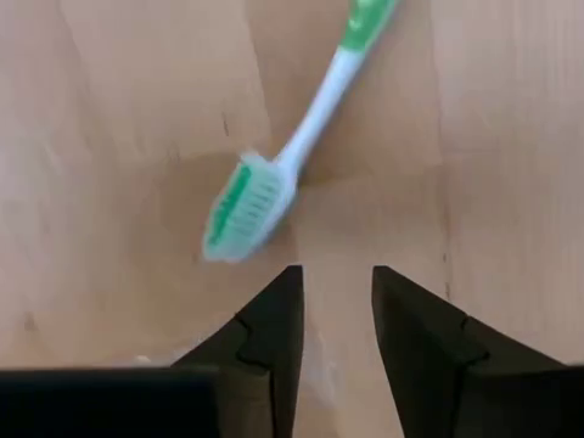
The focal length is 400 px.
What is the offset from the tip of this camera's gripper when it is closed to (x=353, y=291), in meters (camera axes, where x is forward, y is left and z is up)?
(0.017, -0.006, -0.006)

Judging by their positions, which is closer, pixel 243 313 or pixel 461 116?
pixel 243 313

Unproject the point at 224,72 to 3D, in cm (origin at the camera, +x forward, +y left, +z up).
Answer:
(10.4, 1.8, 3.9)

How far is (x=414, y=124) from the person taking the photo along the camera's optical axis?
0.350ft

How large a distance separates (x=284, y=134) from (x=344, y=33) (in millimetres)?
30

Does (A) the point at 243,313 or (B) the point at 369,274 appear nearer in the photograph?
(A) the point at 243,313

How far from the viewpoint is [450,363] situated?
6.2 centimetres

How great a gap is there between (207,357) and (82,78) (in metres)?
0.09

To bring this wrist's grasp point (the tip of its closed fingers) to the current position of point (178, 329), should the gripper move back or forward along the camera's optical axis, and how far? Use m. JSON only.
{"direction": "forward", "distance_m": 0.024}

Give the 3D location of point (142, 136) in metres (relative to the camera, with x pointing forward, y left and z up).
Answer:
(0.111, 0.042, 0.023)

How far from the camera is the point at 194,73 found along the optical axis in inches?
4.13

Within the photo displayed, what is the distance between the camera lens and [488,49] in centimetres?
9.9

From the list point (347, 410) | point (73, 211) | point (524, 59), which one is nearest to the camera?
point (524, 59)

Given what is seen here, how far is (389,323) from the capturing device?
0.294 feet

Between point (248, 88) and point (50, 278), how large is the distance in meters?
0.09

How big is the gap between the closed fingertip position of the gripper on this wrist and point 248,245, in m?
0.03

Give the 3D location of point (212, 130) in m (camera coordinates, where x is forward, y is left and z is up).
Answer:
(0.110, 0.022, 0.025)

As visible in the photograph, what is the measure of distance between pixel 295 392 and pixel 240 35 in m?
0.09

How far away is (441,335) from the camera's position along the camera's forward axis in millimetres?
67

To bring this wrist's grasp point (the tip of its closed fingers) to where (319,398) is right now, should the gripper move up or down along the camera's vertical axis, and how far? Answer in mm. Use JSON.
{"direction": "down", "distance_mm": 47}

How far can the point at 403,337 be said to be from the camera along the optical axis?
0.08 meters

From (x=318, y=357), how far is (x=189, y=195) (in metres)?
0.07

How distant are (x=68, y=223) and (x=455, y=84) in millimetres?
119

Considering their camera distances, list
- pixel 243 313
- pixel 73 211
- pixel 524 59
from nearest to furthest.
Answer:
pixel 243 313, pixel 524 59, pixel 73 211

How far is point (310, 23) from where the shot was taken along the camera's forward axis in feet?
0.33

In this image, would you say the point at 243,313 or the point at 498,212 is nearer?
the point at 243,313

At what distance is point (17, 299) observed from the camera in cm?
13.2
